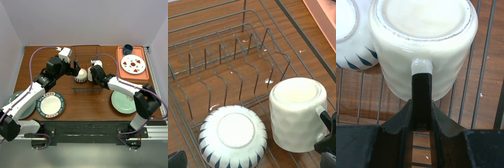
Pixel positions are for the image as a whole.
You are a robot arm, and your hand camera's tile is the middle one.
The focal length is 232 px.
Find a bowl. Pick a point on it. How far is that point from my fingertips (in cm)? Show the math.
Where the fingertips would meet: pixel (252, 157), depth ~ 14.8 cm
Bowl: pixel (232, 138), depth ~ 33.4 cm
Ahead = object depth - fingertip depth = 33.4 - 14.8 = 18.6 cm
Right of the fingertips ~ -3.9 cm
Down from the fingertips ~ 0.4 cm
Straight-line distance = sqrt(ahead**2 + right**2 + down**2) = sqrt(18.6**2 + (-3.9)**2 + 0.4**2) = 19.0 cm
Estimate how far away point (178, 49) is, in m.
0.47
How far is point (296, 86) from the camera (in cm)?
33.7
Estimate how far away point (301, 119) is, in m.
0.32
